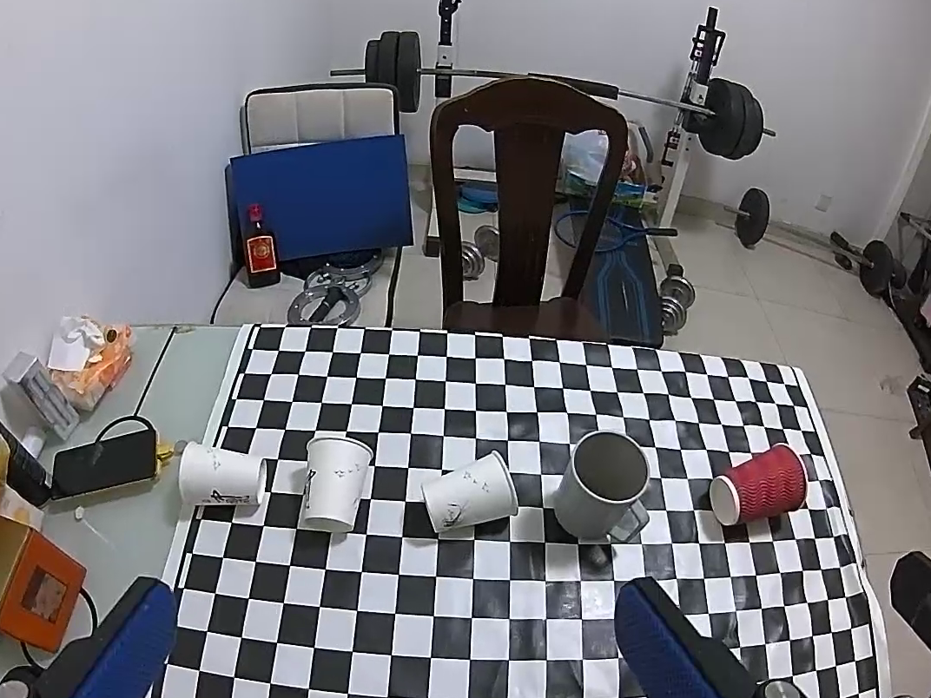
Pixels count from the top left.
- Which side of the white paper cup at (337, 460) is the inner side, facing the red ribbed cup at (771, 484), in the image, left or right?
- Right
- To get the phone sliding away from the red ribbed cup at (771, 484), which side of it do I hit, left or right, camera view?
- Right
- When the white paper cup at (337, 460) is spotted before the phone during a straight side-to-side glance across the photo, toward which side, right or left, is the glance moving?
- Left
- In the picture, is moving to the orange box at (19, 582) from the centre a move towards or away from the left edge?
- Towards
